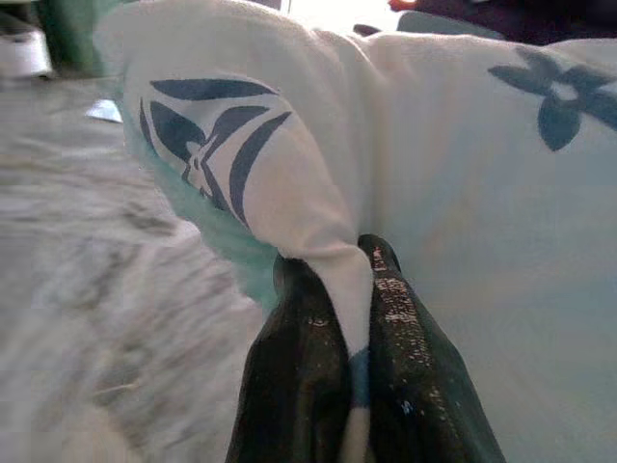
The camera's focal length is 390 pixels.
What is the depth value of the surface at column 142, row 254? 108.9 cm
Roughly how far is the surface at column 195, row 52 from the surface at column 142, row 254 in the actual scene? 108.5 cm
The surface at column 83, row 311 is how far from the camera? 92.8 cm
What distance separates the surface at column 195, row 52 from the camera? 10.8 cm
